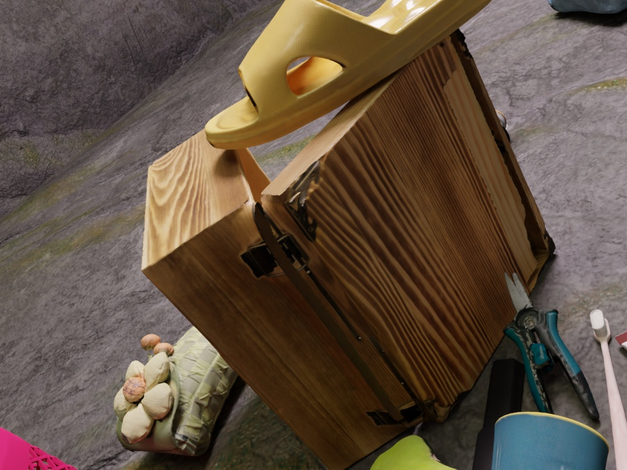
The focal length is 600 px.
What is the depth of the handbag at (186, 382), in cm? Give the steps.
Edge pixels: (191, 327), (191, 456)
Actual span ~ 14.9 cm
Span in the image = 456 - 327 = 129 px
Distance = focal length * actual span / span in the image = 600 * 14.9 / 129 = 69.3 cm
